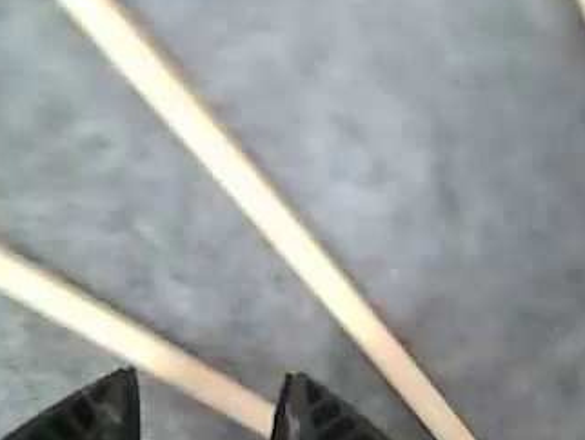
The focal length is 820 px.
Please report the distance between the lens and point (309, 402). [inches] A rough figure will do.
5
How far away does point (335, 299) sit from the point where this was shot, in inches? A rough figure will do.
6
Where along the depth axis is point (173, 360), counting from the camera, in inches? A rough figure will do.
6
quick q: point (82, 235) under 2.7 inches from the cam?
no
How far is point (126, 128) from where the picture was taken, in inches? A rough figure will do.
5
